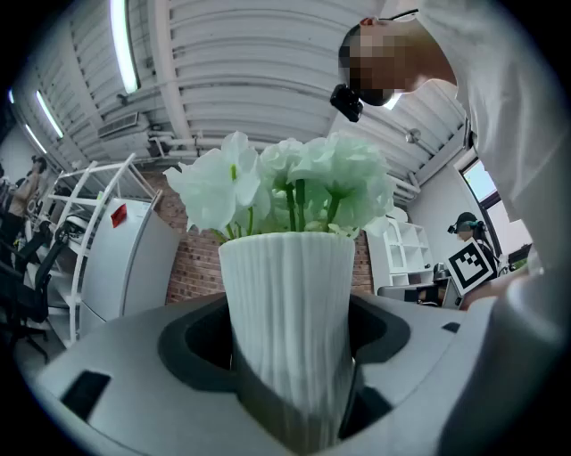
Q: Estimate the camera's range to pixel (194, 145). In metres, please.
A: 1.3 m
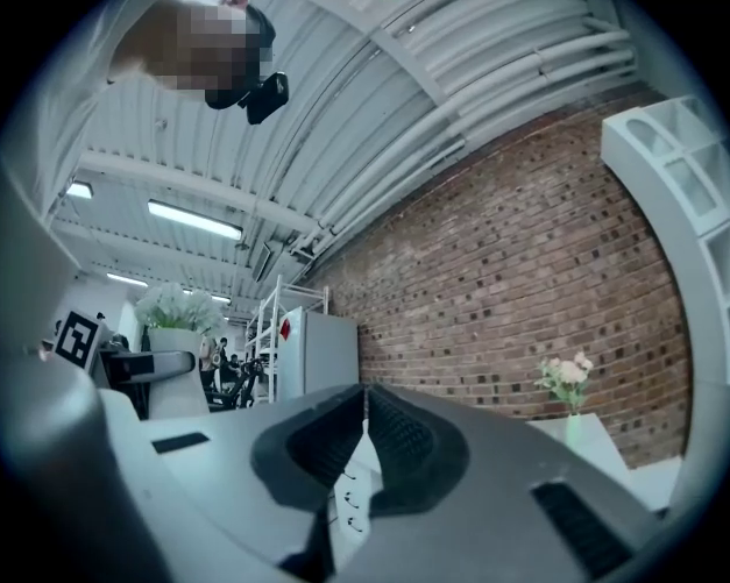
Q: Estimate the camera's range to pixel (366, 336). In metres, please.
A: 1.5 m
